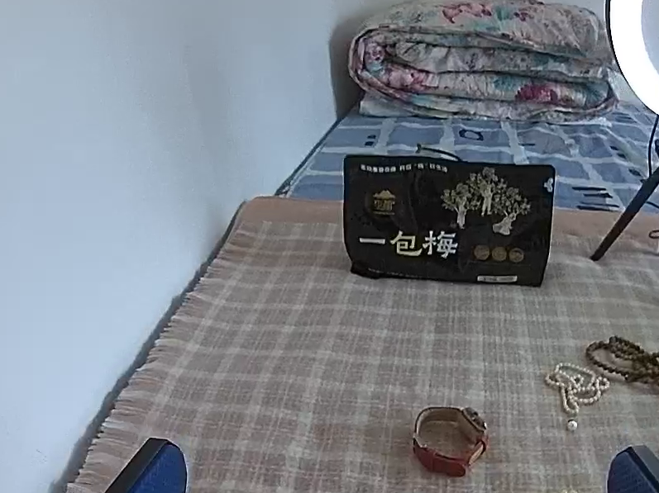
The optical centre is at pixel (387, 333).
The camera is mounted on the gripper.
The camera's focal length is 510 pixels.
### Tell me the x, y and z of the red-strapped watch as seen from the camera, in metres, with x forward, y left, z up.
(0.402, -0.048, -0.114)

